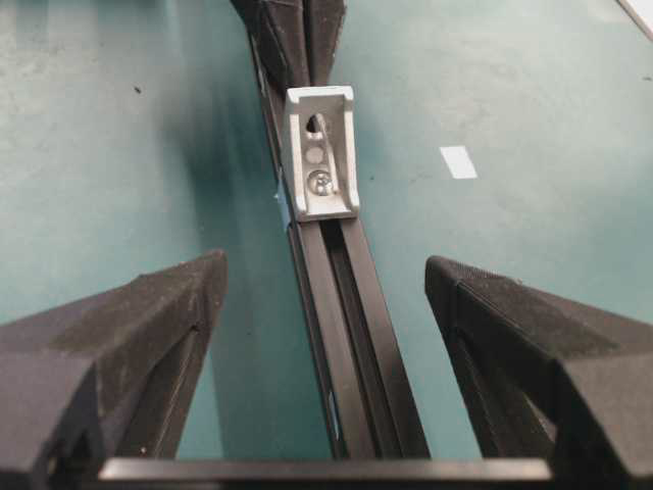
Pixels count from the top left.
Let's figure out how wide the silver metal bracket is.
0.9 in
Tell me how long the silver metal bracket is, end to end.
1.5 in
